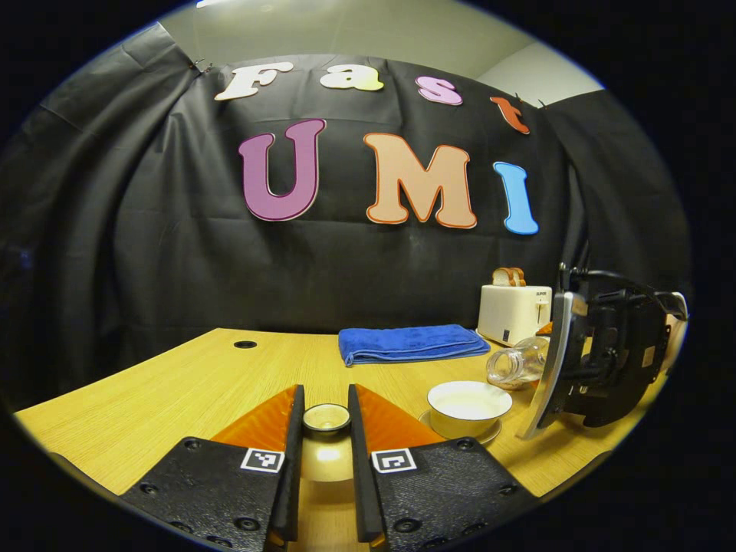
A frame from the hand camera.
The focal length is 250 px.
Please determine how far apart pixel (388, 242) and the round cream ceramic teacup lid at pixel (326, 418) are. Estimated: 0.581 m.
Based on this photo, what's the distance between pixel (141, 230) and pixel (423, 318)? ~0.803 m
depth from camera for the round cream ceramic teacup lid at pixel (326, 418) Roughly 0.105 m.
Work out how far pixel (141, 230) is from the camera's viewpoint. 0.399 m.
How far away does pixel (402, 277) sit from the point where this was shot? Around 0.662 m.
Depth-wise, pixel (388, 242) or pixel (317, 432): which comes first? Pixel (317, 432), it seems.
